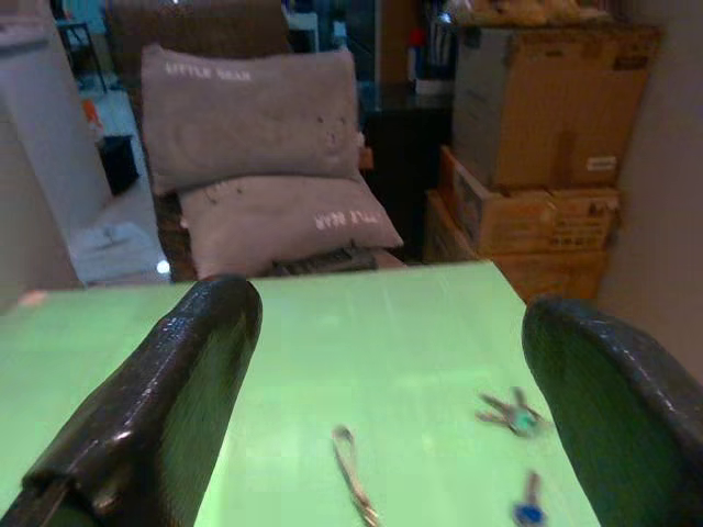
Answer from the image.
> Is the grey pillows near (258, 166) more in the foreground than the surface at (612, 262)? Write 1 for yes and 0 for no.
1
